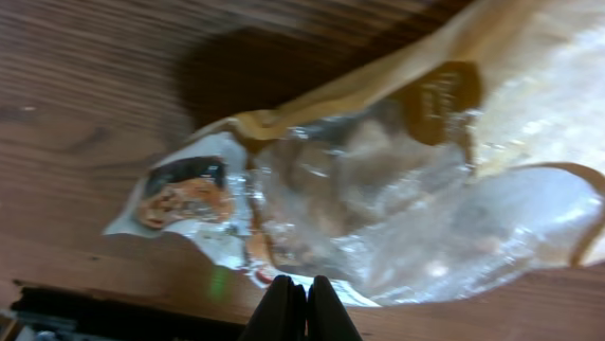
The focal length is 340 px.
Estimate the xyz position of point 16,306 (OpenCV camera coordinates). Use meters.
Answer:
(-0.254, 0.121, 0.298)

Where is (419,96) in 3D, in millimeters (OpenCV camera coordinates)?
(29, -18, 85)

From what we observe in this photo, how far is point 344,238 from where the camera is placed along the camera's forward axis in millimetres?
106

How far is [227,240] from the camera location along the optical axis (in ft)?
0.490

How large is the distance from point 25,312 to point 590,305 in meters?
0.429

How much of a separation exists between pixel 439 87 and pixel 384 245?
0.050 meters

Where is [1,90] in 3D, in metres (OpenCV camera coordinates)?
(-0.117, -0.031, 0.131)

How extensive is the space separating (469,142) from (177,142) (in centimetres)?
11.0

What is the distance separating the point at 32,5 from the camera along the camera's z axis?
4.14 inches

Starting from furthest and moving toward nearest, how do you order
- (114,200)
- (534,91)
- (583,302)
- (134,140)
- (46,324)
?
(46,324)
(583,302)
(114,200)
(134,140)
(534,91)

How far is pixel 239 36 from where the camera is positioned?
0.107 m

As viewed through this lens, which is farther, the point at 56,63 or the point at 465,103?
the point at 56,63

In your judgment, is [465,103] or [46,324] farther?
[46,324]

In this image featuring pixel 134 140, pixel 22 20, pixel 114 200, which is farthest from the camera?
pixel 114 200

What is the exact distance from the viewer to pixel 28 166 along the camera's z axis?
0.164 metres

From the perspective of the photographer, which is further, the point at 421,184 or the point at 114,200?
the point at 114,200

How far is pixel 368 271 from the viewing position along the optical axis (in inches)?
4.44

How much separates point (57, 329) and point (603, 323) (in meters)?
0.424

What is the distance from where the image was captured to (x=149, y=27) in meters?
0.107

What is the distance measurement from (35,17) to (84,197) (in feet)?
0.329

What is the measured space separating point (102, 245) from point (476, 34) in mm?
232

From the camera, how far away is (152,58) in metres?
0.115

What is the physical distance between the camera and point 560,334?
244 mm
